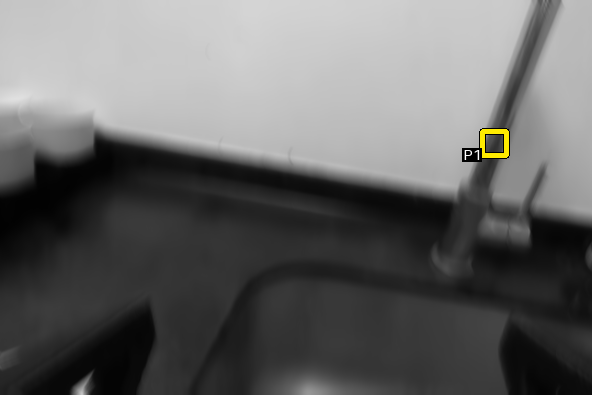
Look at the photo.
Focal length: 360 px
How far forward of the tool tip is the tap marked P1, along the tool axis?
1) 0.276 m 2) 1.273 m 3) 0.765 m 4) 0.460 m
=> 1
